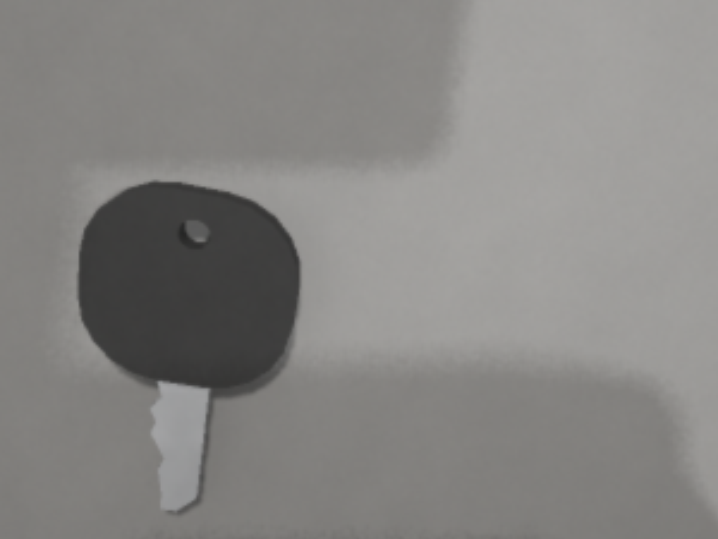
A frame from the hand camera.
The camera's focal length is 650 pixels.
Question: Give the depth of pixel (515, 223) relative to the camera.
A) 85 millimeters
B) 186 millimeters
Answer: A

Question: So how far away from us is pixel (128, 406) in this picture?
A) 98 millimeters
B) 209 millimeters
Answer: A

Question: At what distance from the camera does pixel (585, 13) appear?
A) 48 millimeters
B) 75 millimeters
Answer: B

